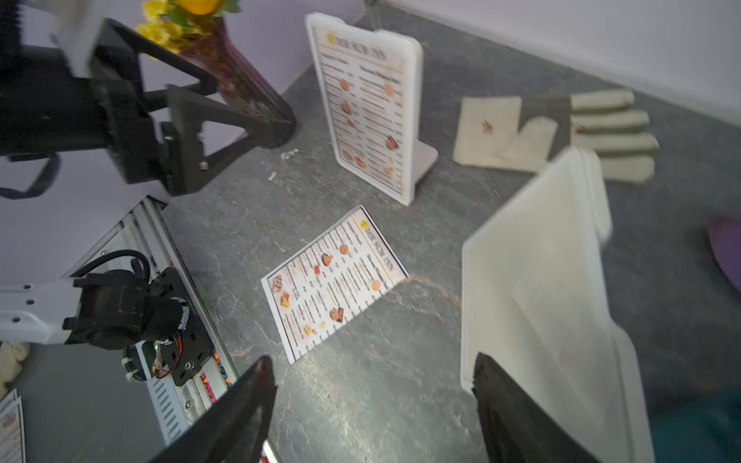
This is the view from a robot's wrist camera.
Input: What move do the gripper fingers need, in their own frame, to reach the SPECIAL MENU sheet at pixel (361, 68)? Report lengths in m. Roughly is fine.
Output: 0.02 metres to the left, 0.11 metres up and 0.28 metres forward
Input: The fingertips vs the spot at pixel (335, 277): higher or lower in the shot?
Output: Lower
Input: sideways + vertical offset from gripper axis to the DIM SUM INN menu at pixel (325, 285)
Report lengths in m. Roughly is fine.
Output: 0.08 metres to the left and 0.17 metres down
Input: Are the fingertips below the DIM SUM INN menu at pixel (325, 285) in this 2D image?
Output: Yes
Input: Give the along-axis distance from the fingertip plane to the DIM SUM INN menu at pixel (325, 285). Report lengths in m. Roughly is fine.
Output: Roughly 0.26 metres
